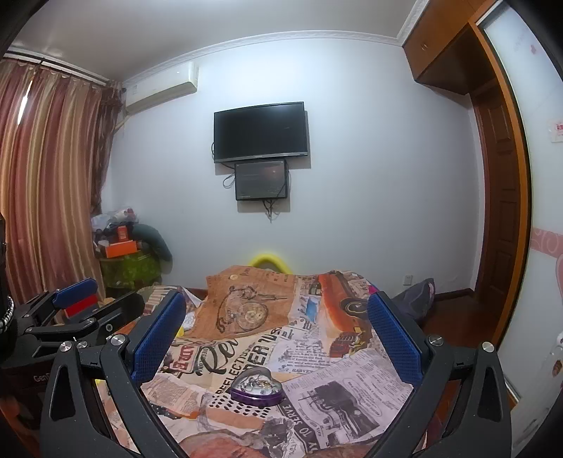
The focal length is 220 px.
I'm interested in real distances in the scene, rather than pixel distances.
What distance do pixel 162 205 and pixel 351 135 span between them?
174.3cm

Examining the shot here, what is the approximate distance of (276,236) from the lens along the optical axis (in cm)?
171.8

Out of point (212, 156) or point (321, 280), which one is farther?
point (212, 156)

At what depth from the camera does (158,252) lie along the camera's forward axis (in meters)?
1.737

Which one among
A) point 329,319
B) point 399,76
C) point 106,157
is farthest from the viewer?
point 106,157

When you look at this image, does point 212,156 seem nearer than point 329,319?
No

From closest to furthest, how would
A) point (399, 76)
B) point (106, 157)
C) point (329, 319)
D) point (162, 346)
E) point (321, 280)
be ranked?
point (162, 346), point (329, 319), point (321, 280), point (399, 76), point (106, 157)

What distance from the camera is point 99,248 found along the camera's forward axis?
1.426 meters

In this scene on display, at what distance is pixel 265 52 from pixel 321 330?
7.019 ft

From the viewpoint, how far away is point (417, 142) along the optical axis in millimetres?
1423

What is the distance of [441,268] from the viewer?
1.554 m

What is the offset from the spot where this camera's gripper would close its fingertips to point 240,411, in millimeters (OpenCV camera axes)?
(-64, 297, 172)

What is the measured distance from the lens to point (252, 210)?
171.1 cm

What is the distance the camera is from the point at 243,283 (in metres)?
0.929

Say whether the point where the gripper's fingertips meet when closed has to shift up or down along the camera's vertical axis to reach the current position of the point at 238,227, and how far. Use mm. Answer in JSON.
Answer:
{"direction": "up", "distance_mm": 78}

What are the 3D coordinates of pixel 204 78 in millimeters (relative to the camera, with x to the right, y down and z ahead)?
(-655, -1443, 1587)

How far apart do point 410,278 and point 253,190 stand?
5.038ft

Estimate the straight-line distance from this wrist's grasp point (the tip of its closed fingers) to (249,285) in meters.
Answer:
0.826

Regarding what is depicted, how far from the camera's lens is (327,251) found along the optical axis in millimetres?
1681

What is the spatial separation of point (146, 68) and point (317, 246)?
8.469 ft

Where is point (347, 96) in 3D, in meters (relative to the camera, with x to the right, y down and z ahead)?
(0.598, -1.118, 1.457)

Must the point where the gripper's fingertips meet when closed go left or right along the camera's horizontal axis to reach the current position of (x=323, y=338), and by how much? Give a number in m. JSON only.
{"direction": "right", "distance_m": 0.148}

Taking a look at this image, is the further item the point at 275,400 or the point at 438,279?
the point at 438,279

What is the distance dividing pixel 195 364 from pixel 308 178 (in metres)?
1.453

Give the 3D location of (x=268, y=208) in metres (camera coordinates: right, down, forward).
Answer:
(-0.043, -0.191, 1.691)

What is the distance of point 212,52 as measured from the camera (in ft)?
5.002

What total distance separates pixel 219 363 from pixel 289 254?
4.209 ft
